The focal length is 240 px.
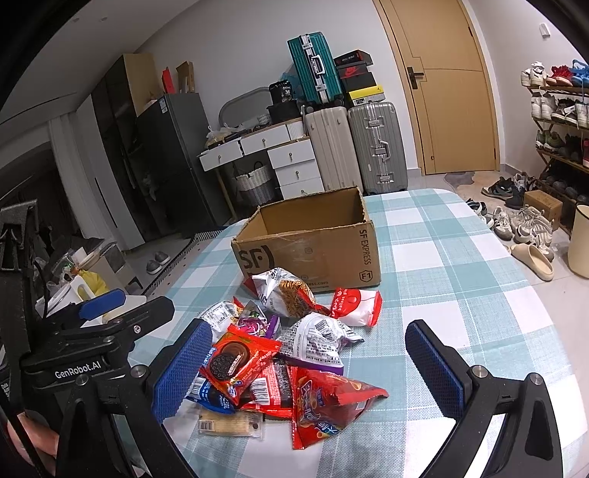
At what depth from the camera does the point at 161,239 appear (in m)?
2.90

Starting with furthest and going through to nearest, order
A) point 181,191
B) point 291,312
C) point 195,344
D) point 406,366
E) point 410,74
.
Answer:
point 181,191, point 410,74, point 291,312, point 406,366, point 195,344

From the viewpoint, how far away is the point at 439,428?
12.8 centimetres

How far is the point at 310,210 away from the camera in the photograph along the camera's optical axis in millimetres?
461

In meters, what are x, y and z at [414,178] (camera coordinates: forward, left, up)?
(2.103, -1.201, 0.630)

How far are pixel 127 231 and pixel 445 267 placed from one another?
3.79m

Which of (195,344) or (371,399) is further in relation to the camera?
(371,399)

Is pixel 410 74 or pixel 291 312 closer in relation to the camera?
pixel 291 312

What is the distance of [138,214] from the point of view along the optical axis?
2.74 metres

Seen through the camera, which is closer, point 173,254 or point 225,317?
point 225,317

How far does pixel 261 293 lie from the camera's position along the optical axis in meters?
0.30

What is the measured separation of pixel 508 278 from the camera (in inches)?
9.24

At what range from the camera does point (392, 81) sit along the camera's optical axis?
175.4cm

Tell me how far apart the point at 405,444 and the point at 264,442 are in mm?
137

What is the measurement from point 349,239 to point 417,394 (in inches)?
7.98

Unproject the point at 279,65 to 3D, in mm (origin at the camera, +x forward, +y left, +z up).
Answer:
(1830, 174, 1688)

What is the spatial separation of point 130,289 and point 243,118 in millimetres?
1941

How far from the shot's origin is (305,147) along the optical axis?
1.77 metres

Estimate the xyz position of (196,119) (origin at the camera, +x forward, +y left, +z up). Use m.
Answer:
(2.073, 1.030, 1.255)

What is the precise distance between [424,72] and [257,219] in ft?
7.84

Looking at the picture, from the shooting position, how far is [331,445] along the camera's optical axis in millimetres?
152

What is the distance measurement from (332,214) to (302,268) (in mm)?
164

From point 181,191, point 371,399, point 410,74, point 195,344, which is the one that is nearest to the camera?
point 195,344
